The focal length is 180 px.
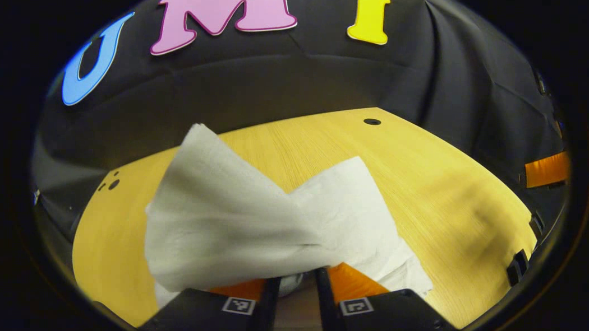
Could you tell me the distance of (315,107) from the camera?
19.93 inches

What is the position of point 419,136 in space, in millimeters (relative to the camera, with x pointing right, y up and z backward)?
(344, 97, -402)

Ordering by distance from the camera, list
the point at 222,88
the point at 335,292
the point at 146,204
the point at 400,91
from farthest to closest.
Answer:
the point at 400,91, the point at 222,88, the point at 146,204, the point at 335,292

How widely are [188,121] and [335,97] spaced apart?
43.1 cm

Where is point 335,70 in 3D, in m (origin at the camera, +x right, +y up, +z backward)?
(0.113, 0.308, -0.435)

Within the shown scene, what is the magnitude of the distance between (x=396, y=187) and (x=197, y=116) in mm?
491

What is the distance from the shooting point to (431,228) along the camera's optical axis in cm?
17.9

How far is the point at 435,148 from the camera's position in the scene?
347 millimetres

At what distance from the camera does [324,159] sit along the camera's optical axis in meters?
0.344

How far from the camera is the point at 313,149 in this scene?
0.373 meters

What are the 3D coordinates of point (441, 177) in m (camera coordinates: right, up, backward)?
(0.284, -0.021, -0.260)

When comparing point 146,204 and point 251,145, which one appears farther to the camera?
point 251,145

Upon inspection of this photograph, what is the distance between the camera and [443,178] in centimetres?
25.5

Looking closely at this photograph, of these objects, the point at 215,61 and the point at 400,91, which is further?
the point at 400,91

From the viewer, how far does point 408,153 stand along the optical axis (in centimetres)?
33.8

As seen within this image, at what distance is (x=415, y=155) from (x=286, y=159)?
28.2 centimetres

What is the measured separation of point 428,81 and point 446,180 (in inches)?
23.52

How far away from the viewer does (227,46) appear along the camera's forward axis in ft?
0.973

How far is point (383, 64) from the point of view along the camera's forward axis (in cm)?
45.5

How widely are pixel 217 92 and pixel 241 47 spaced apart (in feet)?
0.452

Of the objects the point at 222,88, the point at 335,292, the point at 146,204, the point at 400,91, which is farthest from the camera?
the point at 400,91

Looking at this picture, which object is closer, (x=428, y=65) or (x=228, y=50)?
(x=228, y=50)

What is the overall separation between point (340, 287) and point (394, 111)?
720 millimetres
